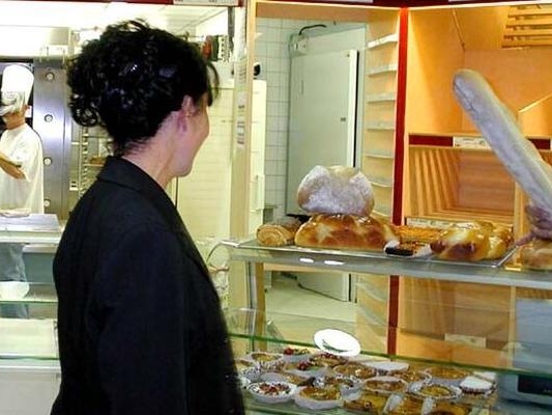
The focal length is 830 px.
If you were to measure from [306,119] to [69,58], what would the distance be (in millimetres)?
6093

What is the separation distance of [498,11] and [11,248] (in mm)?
2872

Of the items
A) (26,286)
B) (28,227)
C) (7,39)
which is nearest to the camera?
(26,286)

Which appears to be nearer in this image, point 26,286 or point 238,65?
point 26,286

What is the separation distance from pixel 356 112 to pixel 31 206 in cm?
297

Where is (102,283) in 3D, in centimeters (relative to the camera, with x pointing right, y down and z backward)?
(-24, 10, -113)

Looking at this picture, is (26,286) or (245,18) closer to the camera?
(26,286)

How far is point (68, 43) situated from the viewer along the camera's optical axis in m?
4.97

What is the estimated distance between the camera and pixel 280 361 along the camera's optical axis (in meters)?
1.94

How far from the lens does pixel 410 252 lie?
1643 mm

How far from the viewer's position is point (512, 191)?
467cm

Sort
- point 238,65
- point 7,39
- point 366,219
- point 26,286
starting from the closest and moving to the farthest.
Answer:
point 366,219 < point 26,286 < point 238,65 < point 7,39

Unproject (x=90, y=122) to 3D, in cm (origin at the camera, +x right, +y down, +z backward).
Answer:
(-28, -13, -126)

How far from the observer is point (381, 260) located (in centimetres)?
164

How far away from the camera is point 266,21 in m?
7.64

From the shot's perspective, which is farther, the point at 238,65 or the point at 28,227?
the point at 238,65

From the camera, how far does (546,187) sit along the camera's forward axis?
150 centimetres

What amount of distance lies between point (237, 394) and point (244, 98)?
8.65 feet

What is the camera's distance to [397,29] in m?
4.12

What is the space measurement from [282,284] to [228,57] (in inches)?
136

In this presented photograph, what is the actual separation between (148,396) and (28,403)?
1.22 m

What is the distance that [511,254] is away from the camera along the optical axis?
166 centimetres

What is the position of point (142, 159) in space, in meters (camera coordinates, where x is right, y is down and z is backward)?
(-0.20, -0.07, -1.23)
